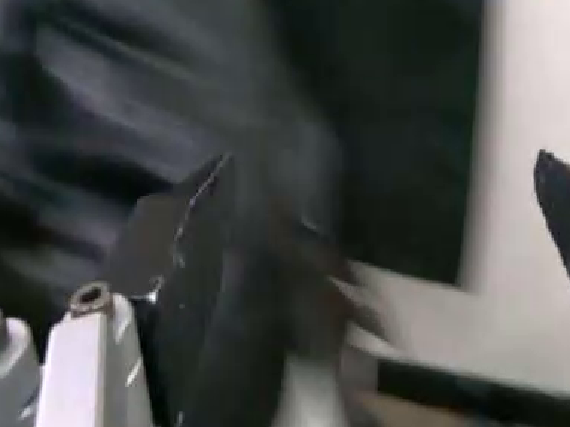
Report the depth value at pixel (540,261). About 421 millimetres.
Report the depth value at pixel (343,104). About 388 millimetres.
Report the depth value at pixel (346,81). About 377 millimetres.
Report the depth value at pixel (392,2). About 335 millimetres.
